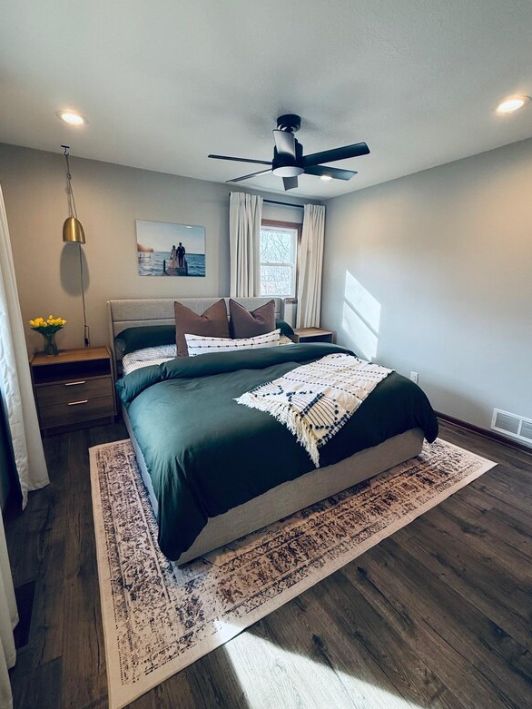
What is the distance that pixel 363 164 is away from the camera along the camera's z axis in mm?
3168

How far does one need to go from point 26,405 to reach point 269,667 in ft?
6.73

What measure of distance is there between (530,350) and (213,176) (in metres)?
3.64

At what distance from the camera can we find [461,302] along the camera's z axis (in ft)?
10.4

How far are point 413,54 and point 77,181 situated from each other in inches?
120

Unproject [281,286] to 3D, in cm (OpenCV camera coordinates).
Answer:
(23, -102, 463)

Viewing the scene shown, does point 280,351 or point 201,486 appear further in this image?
point 280,351

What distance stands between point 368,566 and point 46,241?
3.75 meters

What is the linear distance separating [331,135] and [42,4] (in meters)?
1.96

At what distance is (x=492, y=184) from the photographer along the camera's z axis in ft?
9.27

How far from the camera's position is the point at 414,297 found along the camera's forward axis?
359cm

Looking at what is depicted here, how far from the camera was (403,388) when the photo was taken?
7.95 ft

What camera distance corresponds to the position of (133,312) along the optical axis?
3444mm

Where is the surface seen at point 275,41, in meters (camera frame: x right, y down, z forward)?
(0.05, -1.54, 1.51)

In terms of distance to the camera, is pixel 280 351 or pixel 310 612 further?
pixel 280 351

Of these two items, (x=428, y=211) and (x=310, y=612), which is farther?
(x=428, y=211)

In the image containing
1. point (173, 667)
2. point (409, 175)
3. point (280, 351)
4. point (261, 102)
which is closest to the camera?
point (173, 667)

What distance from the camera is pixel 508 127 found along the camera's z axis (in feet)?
7.79

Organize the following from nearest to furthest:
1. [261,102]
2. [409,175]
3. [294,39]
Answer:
1. [294,39]
2. [261,102]
3. [409,175]

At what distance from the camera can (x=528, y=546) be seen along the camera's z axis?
1.86 m

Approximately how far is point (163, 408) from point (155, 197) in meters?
2.66

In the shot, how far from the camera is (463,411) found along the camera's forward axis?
327cm

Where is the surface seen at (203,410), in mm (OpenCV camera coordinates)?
(-375, 333, 1900)
